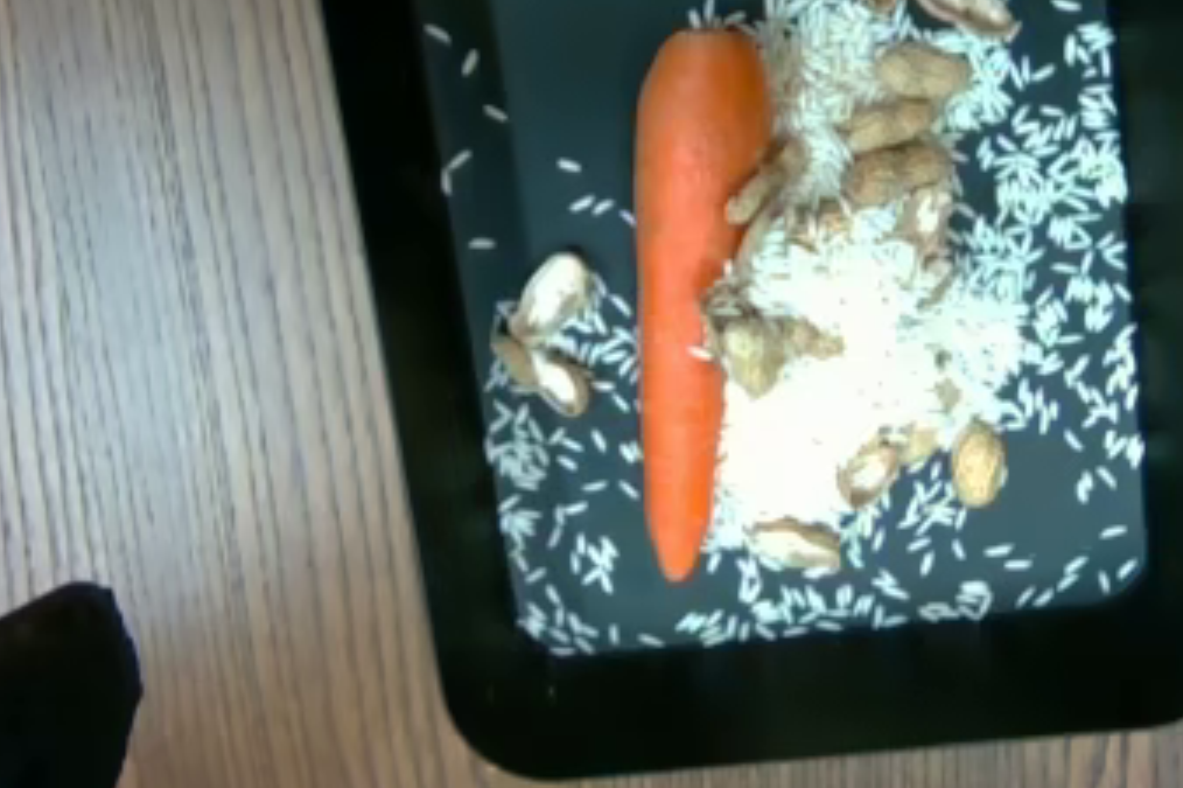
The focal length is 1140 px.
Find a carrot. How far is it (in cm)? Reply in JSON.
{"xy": [708, 117], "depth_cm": 25.5}
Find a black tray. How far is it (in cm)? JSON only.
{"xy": [1097, 667], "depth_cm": 29.5}
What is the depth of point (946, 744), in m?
0.297
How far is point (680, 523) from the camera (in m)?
0.285
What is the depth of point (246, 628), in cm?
31.2
